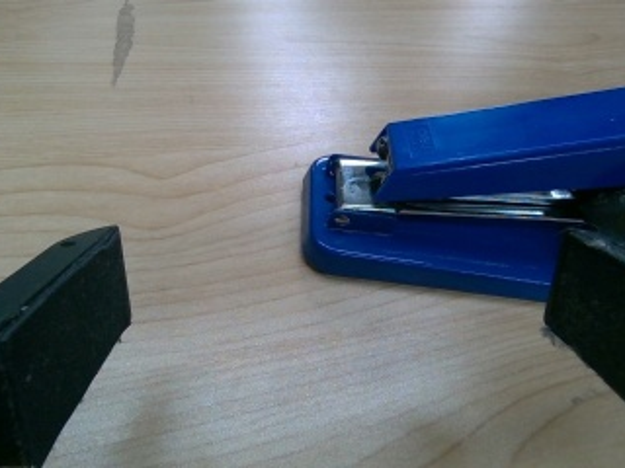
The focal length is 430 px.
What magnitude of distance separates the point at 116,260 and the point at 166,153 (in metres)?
0.094

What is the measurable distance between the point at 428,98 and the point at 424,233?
0.103m

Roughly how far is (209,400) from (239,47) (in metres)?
0.187

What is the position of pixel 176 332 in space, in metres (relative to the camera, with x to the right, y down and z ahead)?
(-0.039, 0.028, 0.121)

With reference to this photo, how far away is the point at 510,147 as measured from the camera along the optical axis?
120mm

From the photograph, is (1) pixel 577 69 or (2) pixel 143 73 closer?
(2) pixel 143 73

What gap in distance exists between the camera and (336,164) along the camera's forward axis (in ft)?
0.490

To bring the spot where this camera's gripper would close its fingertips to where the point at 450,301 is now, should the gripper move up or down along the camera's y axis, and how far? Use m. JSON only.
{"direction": "down", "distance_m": 0.020}

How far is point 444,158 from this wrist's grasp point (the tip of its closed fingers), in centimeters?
4.2

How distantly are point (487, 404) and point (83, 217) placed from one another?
0.140 metres

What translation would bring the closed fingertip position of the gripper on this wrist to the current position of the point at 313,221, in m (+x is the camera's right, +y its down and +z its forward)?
(-0.005, -0.006, 0.030)

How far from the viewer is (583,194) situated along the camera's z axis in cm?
12.7

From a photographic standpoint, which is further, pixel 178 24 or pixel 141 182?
pixel 178 24

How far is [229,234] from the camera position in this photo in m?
0.146

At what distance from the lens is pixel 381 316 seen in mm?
133

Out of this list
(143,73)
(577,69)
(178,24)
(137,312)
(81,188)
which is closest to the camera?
(137,312)

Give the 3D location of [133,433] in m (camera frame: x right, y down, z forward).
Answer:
(-0.044, 0.050, 0.102)

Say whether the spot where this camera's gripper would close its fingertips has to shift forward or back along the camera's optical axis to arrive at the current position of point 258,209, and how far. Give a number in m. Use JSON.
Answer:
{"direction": "forward", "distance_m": 0.043}

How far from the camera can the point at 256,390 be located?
0.113m

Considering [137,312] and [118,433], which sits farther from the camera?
[137,312]

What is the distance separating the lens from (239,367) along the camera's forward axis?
0.383 feet

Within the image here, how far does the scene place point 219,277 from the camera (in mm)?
134

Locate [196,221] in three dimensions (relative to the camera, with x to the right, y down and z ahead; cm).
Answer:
(-4.1, -0.4, 14.7)

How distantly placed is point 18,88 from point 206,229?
0.119 metres

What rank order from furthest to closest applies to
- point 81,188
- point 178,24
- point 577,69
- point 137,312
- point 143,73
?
point 577,69, point 178,24, point 143,73, point 81,188, point 137,312

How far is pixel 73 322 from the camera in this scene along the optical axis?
7.0 cm

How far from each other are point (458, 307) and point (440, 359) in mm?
21
